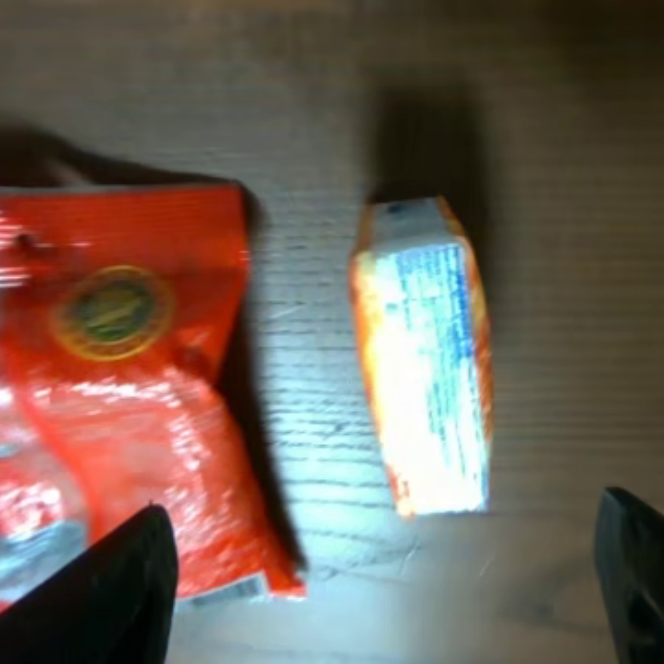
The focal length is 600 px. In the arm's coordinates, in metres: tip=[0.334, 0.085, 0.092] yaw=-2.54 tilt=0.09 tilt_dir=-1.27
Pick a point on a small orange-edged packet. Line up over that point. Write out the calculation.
Small orange-edged packet: at (419, 307)
Spot straight below the gripper: (365, 401)
Error right in the picture ≈ 0.012 m
Error up in the picture ≈ 0.025 m
Picture right, in the arm's axes = (cos(yaw), sin(yaw)) = (cos(-2.54), sin(-2.54)) = (-0.824, -0.566)
Picture up, in the arm's axes = (-sin(yaw), cos(yaw)) = (0.566, -0.824)
Move = error right × picture right + error up × picture up = 0.012 × (-0.824, -0.566) + 0.025 × (0.566, -0.824) = (0.004, -0.027) m
New position = tip + move = (0.334, 0.085) + (0.004, -0.027) = (0.338, 0.058) m
Distance to move = √(0.004² + (-0.027)²) = 0.027 m
Lined up already (within 0.02 m)? 0.027 ≥ 0.02, so no
